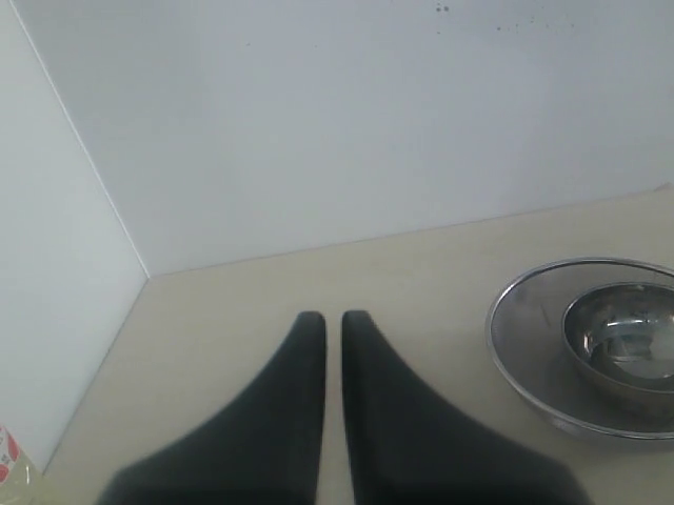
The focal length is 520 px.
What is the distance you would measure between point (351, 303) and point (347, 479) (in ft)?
0.82

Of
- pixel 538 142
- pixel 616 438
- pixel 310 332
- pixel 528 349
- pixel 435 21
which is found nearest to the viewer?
pixel 310 332

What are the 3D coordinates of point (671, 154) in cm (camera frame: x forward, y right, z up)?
(73.2, 47.1, 10.5)

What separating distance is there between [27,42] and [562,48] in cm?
68.3

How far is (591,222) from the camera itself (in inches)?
28.80

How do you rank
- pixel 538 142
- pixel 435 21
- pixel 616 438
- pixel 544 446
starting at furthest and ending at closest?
pixel 538 142 > pixel 435 21 > pixel 544 446 > pixel 616 438

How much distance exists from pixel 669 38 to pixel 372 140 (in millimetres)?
389

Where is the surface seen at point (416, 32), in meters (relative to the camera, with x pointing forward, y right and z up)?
(0.659, 0.103, 0.249)

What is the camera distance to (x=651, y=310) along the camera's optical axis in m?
0.50

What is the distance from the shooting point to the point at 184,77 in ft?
2.28

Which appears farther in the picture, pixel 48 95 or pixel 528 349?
pixel 48 95

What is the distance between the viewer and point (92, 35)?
0.67 meters

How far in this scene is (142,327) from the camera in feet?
2.48

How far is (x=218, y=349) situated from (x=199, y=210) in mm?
229

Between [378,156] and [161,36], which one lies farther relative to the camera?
[378,156]

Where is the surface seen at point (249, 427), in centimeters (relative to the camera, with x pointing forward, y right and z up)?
(6.7, -1.1, -2.6)

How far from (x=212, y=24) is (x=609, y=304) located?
1.831ft

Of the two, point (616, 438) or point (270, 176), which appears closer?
point (616, 438)

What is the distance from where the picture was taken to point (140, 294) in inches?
32.82

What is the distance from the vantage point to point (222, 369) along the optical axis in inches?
25.35

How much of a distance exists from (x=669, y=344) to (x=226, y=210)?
23.05 inches

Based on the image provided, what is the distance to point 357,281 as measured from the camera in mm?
733

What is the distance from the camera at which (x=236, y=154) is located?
2.458 feet
